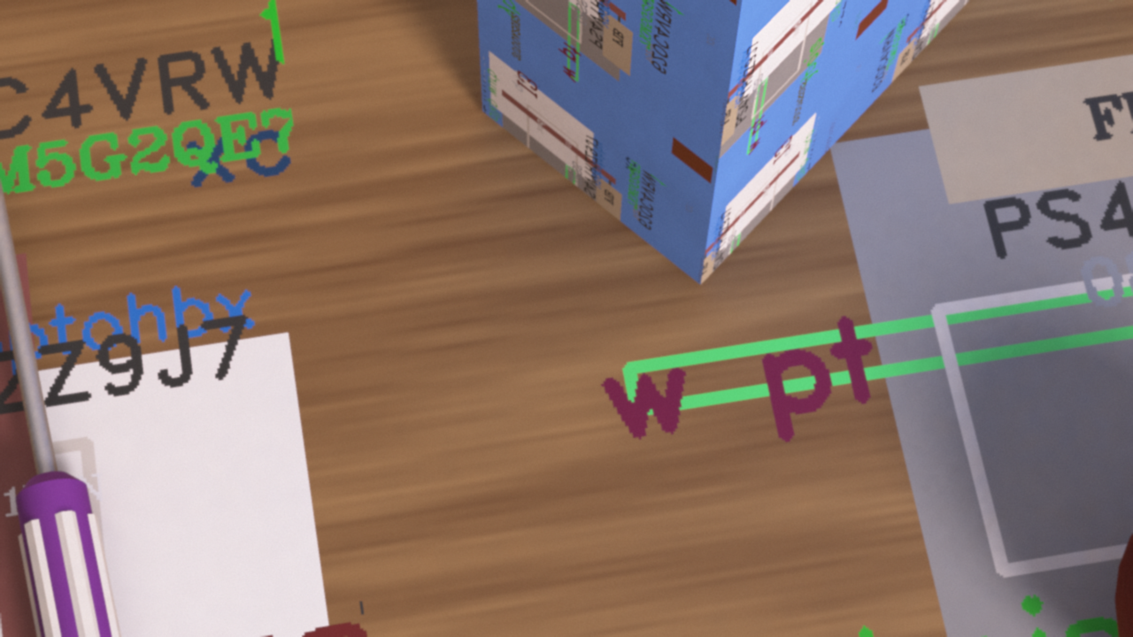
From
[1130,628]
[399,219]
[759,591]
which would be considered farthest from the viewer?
[399,219]

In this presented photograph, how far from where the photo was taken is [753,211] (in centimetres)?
49.6

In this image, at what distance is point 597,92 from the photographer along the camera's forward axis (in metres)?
0.465

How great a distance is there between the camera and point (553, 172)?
0.511m

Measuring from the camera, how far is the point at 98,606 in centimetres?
46.1

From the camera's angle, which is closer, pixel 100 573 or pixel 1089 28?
pixel 100 573

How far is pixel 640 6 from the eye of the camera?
424 millimetres

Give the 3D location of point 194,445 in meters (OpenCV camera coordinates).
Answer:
(-0.074, 0.025, 0.487)

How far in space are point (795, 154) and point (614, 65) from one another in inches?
2.28

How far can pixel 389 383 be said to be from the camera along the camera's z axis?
0.493 metres

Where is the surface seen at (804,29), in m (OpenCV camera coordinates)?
(0.042, -0.052, 0.437)

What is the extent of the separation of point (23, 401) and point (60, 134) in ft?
0.210

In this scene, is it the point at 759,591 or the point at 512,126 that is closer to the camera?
the point at 759,591

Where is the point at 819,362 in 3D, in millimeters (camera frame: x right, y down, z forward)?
(51, 9, 495)

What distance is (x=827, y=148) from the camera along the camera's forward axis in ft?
1.678

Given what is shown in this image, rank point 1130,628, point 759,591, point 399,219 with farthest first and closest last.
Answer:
point 399,219, point 759,591, point 1130,628

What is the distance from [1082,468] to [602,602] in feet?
0.327

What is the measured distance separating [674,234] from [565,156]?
0.030 metres

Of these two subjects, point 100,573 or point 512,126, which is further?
point 512,126

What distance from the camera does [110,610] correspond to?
0.463 metres

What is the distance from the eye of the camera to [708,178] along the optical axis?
1.503 ft

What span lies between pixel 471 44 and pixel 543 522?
0.356 ft

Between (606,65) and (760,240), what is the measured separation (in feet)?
0.227
